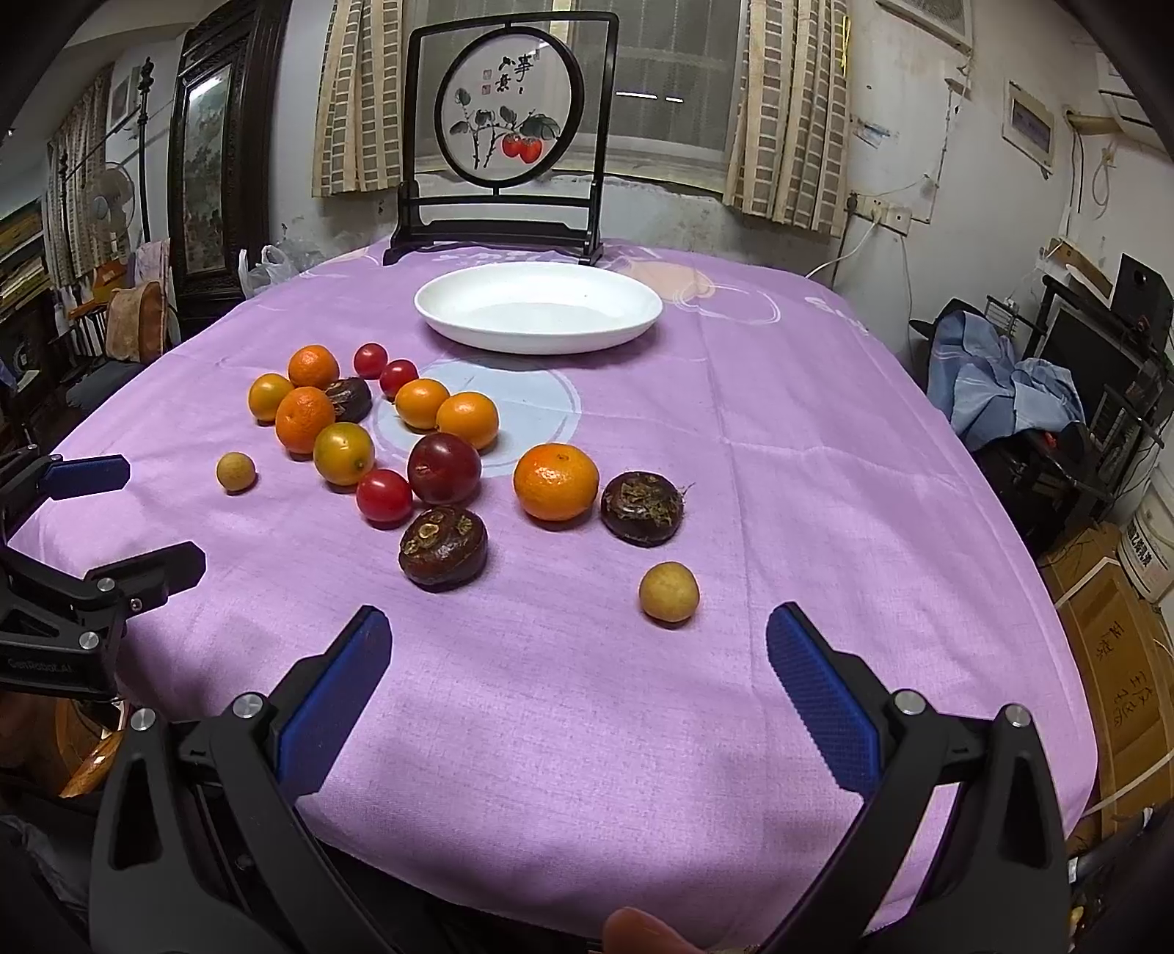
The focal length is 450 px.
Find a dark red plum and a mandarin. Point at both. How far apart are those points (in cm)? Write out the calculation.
Dark red plum: at (442, 467), depth ≈ 22.3 cm
Mandarin: at (556, 481), depth ≈ 22.3 cm
Difference across the image ≈ 5.9 cm
Depth difference = 22.3 - 22.3 = 0.0 cm
Total distance = sqrt(difference across the image^2 + depth difference^2) = sqrt(5.9^2 + 0.0^2) = 5.9 cm
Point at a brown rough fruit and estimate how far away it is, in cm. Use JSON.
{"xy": [442, 545], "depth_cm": 19.4}
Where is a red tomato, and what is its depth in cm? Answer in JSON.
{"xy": [384, 496], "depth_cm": 21.8}
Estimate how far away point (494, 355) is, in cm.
39.1
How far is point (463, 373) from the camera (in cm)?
36.3
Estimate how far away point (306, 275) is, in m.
0.573
